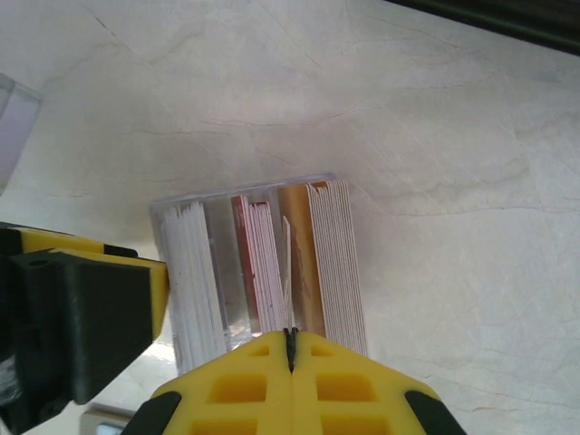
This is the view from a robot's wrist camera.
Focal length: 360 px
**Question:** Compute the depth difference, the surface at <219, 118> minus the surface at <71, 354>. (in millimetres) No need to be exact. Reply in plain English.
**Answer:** The extra depth of the surface at <219, 118> over the surface at <71, 354> is 92 mm.

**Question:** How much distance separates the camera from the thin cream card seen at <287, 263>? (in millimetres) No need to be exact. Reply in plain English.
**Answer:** The distance from the camera to the thin cream card seen at <287, 263> is 158 mm.

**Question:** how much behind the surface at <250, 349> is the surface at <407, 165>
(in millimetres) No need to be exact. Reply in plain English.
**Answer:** The extra depth of the surface at <407, 165> over the surface at <250, 349> is 137 mm.

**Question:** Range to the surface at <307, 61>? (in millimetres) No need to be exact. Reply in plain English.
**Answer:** The surface at <307, 61> appears at a camera distance of 218 mm.

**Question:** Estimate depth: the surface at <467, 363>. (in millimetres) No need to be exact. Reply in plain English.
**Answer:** Relative to the camera, the surface at <467, 363> sits at a depth of 221 mm.

